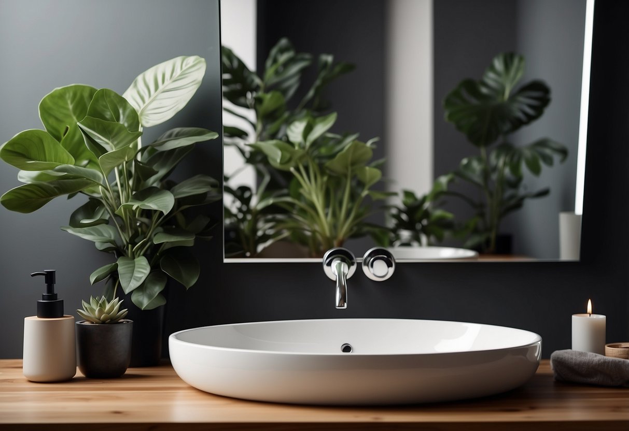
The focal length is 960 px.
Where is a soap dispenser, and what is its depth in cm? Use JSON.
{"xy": [49, 337], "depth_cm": 148.5}
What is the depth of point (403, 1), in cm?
170.6
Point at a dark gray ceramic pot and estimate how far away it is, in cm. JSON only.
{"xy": [103, 348], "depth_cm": 150.5}
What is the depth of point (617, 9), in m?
1.717
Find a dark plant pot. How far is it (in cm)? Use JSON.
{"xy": [145, 334], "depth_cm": 160.5}
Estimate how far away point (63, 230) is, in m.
1.734
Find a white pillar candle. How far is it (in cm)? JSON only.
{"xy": [588, 331], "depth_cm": 154.2}
